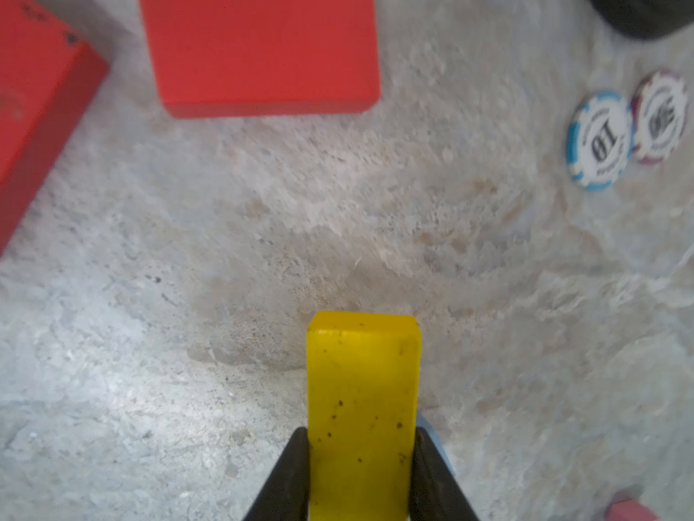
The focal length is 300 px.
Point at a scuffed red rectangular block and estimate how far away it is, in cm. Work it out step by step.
Location: (254, 49)
Endpoints: (149, 51), (377, 51)
Span in the image = 377 - 149 = 228 px
Real span ≈ 5.9 cm
Distance = focal length · real span / span in the image = 300 · 5.9 / 228 = 7.8 cm
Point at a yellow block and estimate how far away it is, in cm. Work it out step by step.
Location: (361, 347)
Endpoints: (308, 416), (415, 416)
Span in the image = 415 - 308 = 107 px
Real span ≈ 2.8 cm
Distance = focal length · real span / span in the image = 300 · 2.8 / 107 = 7.9 cm
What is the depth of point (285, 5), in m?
0.08
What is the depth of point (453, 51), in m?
0.11
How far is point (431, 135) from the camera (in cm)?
11.4
